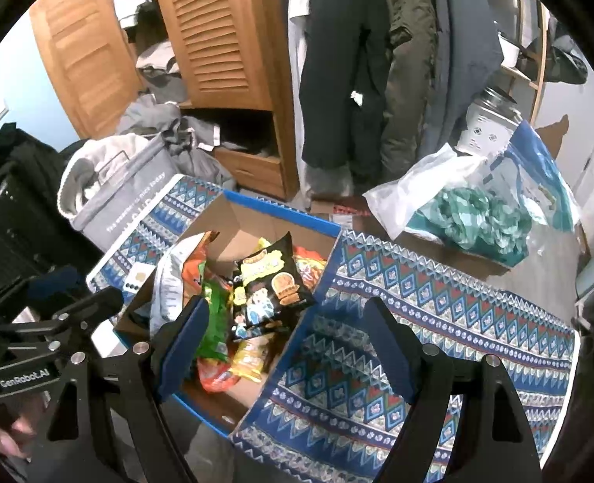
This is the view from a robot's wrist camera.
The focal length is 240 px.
measured distance the black cartoon packet at 269,290 to the cloth at 433,297 (mm):
286
measured distance the spot at 295,193 to the spot at 444,101 (mm):
728
measured distance the spot at 342,308 to the spot at 263,325 (mm):
143
measured distance the spot at 335,364 to the spot at 351,138 (mm):
507
the cloth at 433,297 depth from viewpoint (mm):
361
excess range of the spot at 351,138 relative to the black cartoon packet at 269,290 (mm):
287
